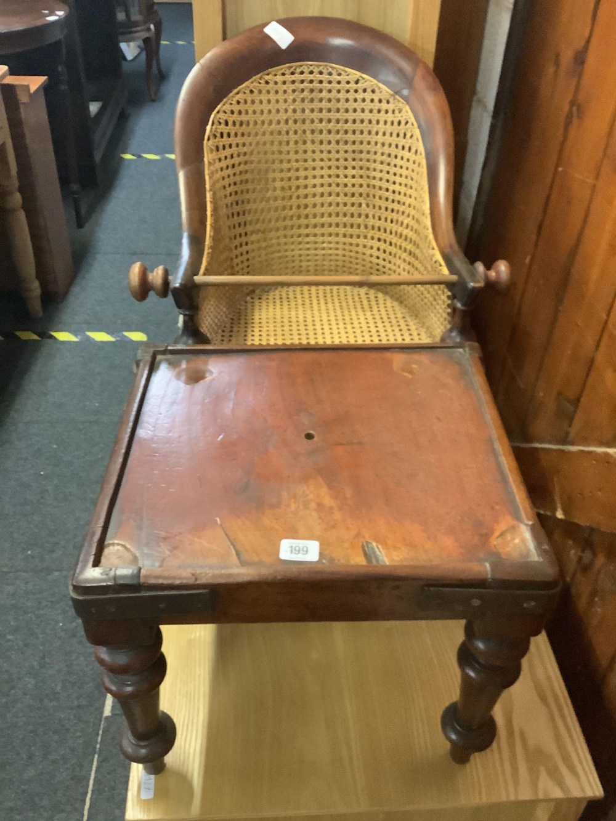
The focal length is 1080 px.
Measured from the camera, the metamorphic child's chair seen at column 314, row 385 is 1.11 m away.
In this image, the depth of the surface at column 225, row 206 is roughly 1.34 m.
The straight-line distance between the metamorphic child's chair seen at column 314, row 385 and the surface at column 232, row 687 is 0.36 m.
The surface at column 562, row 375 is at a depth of 1.22 m.
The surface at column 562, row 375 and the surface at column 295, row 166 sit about 0.44 m from each other.
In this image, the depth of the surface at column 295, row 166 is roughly 1.38 m.
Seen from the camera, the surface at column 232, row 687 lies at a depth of 1.20 m.
